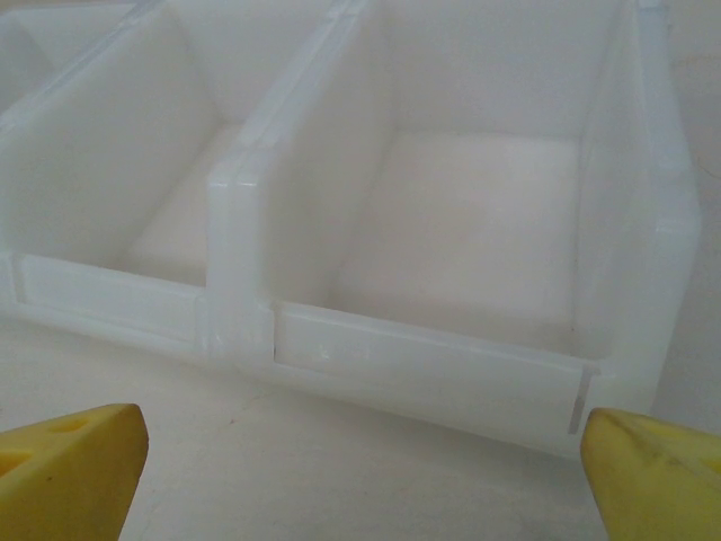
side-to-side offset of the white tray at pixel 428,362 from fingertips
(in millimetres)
17 millimetres right.
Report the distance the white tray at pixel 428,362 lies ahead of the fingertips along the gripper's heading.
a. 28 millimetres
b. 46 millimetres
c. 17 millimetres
a
